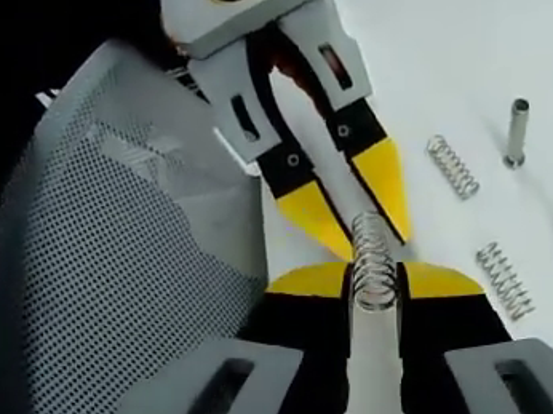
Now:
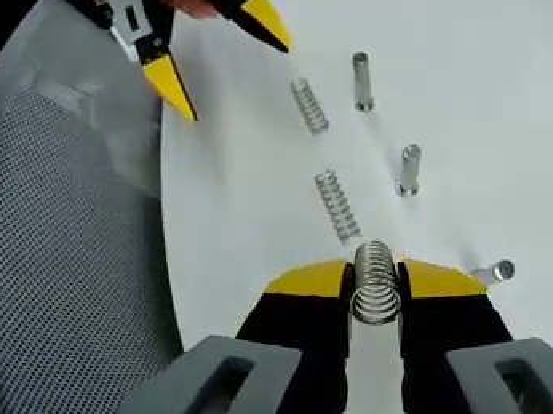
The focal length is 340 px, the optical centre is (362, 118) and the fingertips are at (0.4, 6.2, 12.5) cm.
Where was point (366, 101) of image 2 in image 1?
[516, 156]
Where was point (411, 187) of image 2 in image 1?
out of view
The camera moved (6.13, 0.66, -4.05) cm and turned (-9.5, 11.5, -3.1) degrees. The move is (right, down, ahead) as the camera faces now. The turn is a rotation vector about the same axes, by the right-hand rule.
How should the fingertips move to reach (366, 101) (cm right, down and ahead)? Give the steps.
Match in image 1: (516, 156)
Lens distortion: too large to triangulate
Depth by eye ≈ 28.0 cm
Right of the camera = (x - centre x) * depth / focal length = (366 - 362) * 28.0 / 340 = 0.3 cm
Down from the camera = (y - centre y) * depth / focal length = (101 - 118) * 28.0 / 340 = -1.4 cm
From the fingertips = (right, down, depth) - fingertips = (0.3, -1.4, 28.0) - (0.4, 6.2, 12.5) = (-0.1, -7.6, 15.5) cm
Is that point where the fingertips would close? no
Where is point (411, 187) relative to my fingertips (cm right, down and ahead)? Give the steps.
Match in image 1: out of view, so can't triangulate
Depth by eye ≈ 23.3 cm
Right of the camera ≈ 3.5 cm
Down from the camera ≈ 4.9 cm
From the fingertips = (right, down, depth) - fingertips = (3.5, 4.9, 23.3) - (0.4, 6.2, 12.5) = (3.1, -1.3, 10.8) cm
Is that point where the fingertips would close? no
